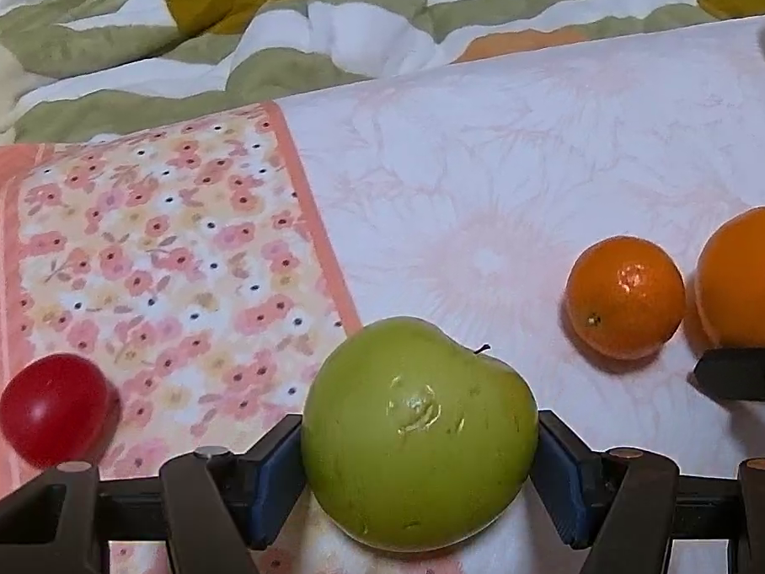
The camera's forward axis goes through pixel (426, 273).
Measured from the camera, what are the coordinates of the green apple along x right, y down, z forward? Please use m. Answer: (-0.001, 0.029, 0.122)
